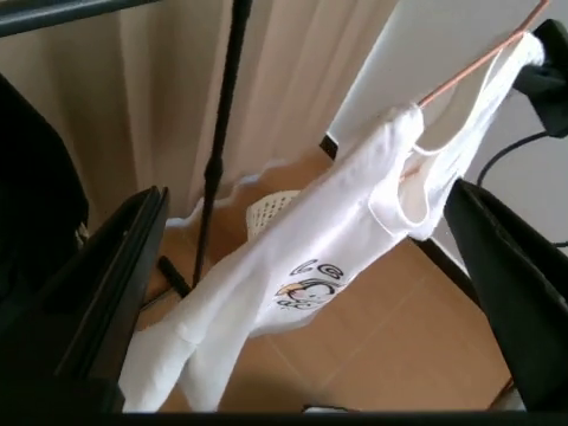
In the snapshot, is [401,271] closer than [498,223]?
No

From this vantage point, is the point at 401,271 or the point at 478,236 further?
the point at 401,271

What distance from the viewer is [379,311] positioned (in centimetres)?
155.9

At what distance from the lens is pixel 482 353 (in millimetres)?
1546

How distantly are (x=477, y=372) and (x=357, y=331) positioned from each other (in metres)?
0.493

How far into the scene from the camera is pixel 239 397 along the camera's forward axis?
50.60 inches

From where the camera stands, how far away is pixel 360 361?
143.4 centimetres

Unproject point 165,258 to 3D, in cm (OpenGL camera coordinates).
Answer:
(-44.6, -17.0, -143.6)

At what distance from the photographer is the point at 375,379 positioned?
141.1 cm

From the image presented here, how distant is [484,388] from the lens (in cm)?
146.8

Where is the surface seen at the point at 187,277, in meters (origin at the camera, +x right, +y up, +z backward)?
(-0.361, -0.241, -1.435)

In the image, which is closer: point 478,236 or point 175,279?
point 478,236

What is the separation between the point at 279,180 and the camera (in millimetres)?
1812

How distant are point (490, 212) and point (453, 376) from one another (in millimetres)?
1588

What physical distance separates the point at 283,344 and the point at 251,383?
17.8 centimetres

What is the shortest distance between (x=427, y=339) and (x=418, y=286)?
222 mm

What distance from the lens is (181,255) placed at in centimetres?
148.8

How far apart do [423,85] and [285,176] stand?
0.706 metres

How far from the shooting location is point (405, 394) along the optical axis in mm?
1401

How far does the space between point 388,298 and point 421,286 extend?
0.571 feet

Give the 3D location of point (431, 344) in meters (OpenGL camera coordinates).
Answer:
(0.583, -0.522, -1.524)
